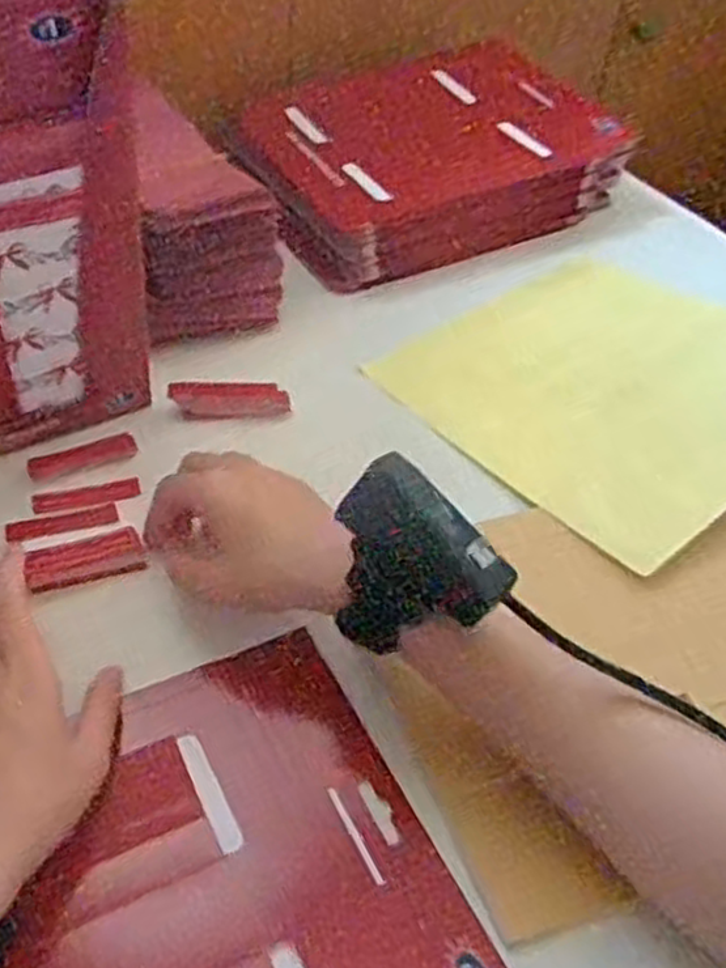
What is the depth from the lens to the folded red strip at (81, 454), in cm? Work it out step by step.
Edge pixels: (27, 472), (136, 442)
True span parallel to the image plane: about 6.6 cm
Apparent span = sqrt((136 - 27)^2 + (472 - 442)^2) = 113 px
Focal length: about 910 px
Distance = focal length * true span / apparent span = 910 * 6.6 / 113 = 53.2 cm
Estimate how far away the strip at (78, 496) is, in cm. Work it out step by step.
Edge pixels: (31, 505), (139, 487)
True span parallel to the image plane: about 6.2 cm
Apparent span = sqrt((139 - 31)^2 + (505 - 487)^2) = 109 px
Distance = focal length * true span / apparent span = 910 * 6.2 / 109 = 51.8 cm
